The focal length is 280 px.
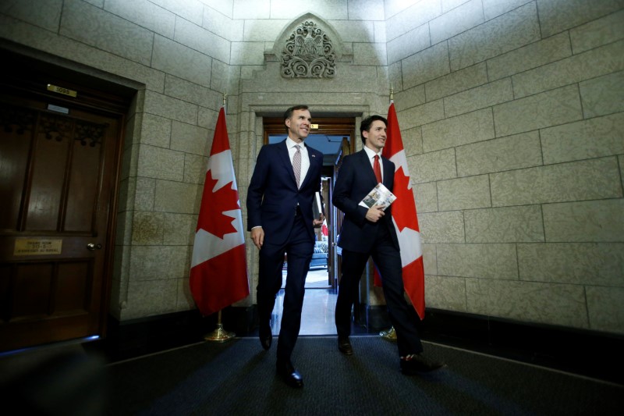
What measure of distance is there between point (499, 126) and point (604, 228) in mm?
995

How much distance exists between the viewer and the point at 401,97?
283cm

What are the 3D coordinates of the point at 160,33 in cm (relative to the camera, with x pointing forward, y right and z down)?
(248, -136, -157)

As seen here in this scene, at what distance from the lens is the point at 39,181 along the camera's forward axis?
7.07ft

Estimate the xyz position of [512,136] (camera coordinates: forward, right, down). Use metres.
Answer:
(2.21, 1.60, -0.57)

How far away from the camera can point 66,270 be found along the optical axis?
2205mm

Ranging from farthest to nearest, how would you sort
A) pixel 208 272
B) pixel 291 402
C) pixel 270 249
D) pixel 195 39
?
pixel 195 39 → pixel 208 272 → pixel 270 249 → pixel 291 402

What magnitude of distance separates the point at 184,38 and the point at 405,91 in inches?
87.1

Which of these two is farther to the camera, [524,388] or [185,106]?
[185,106]

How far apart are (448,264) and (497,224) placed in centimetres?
51

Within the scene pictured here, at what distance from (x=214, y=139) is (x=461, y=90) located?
7.44ft

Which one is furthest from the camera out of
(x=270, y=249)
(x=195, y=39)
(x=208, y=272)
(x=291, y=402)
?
(x=195, y=39)

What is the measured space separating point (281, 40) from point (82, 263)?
9.20ft

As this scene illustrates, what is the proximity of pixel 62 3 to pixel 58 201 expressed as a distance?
1.49m

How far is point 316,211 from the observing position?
75.7 inches

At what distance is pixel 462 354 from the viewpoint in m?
1.95

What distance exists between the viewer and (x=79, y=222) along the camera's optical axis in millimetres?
2283

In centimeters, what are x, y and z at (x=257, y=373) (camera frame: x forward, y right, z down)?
(165, -33, 98)

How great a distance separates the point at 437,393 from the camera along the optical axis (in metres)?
1.42

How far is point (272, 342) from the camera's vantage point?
2.23 m

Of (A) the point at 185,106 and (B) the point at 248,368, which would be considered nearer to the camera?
(B) the point at 248,368

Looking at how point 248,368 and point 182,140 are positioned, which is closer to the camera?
point 248,368

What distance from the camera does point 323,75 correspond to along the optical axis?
2861mm
